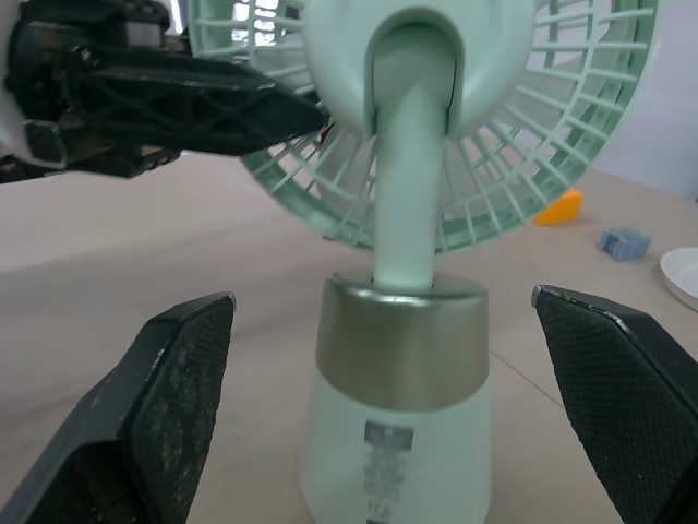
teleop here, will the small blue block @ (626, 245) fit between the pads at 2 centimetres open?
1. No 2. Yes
1.

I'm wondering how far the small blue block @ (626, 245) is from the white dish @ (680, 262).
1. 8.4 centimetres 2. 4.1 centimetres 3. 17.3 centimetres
2.

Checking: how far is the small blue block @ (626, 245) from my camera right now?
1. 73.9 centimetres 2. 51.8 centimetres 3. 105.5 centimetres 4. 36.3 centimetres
4.

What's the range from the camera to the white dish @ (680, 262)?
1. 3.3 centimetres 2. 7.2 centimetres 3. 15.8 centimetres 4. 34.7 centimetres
4.

